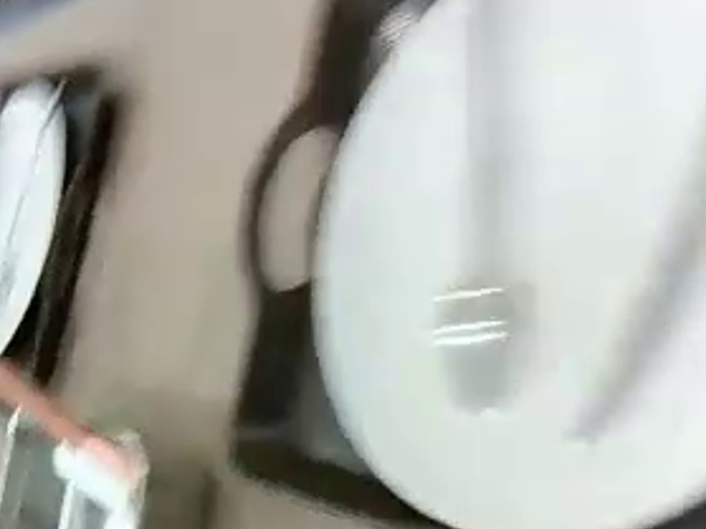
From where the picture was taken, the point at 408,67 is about 17.5 inches away.
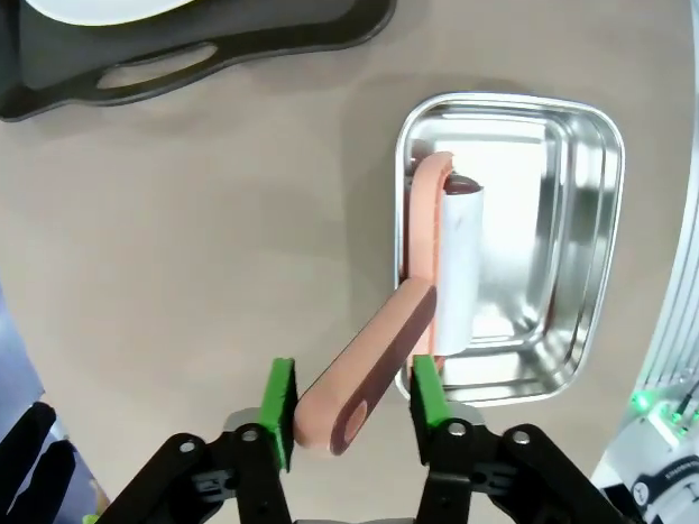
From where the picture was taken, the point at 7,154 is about 9.1 inches away.
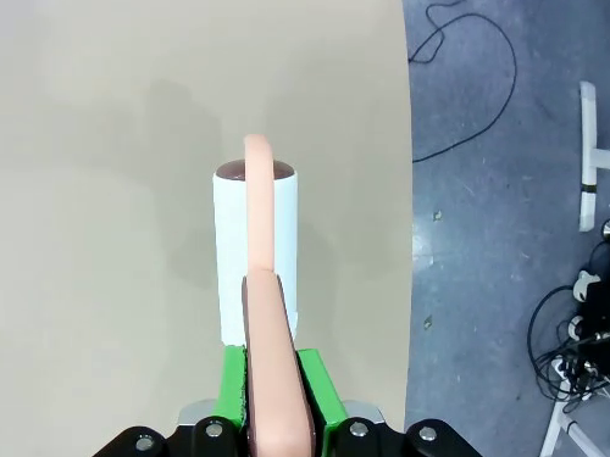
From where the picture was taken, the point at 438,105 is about 46.9 inches away.
